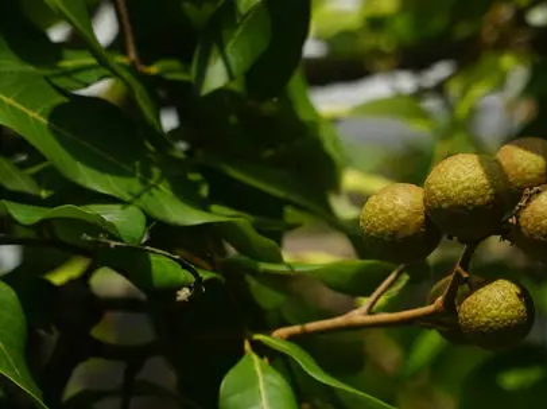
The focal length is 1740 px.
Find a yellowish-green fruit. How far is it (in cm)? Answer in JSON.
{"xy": [466, 197], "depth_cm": 45.8}
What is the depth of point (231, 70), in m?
0.523
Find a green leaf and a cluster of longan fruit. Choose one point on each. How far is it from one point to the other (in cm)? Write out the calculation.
Green leaf: pixel (328, 272), depth ≈ 51.6 cm
Cluster of longan fruit: pixel (478, 215), depth ≈ 46.1 cm
Difference across the image ≈ 4.5 cm
Depth difference = 51.6 − 46.1 = 5.5 cm
Total distance = √(difference across the image² + depth difference²) = √(4.5² + 5.5²) = 7.1 cm
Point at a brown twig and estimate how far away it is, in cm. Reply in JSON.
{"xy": [359, 322], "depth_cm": 49.4}
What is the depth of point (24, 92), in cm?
49.9
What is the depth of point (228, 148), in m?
0.553
